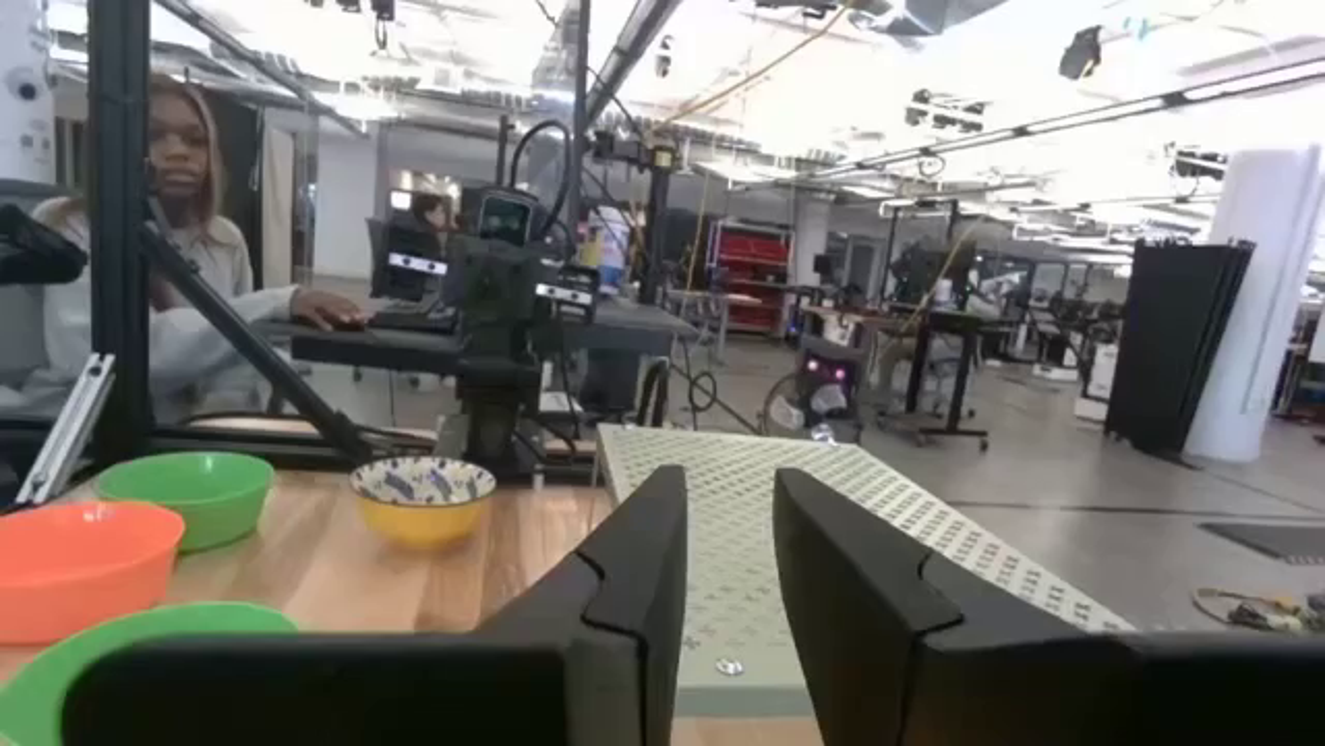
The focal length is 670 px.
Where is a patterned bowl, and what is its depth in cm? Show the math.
Pixel: (448, 504)
Edges: (359, 502), (487, 502)
Size in pixels = 487 - 359 = 128 px
Real size ≈ 10.2 cm
Depth = focal length * real size / size in pixels = 670 * 10.2 / 128 = 53.4 cm
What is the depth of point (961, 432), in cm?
478.9
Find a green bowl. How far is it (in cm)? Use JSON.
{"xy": [222, 510], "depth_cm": 51.8}
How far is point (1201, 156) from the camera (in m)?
5.193
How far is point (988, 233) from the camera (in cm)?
556.2
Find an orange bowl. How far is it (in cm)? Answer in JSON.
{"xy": [85, 550], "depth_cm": 46.7}
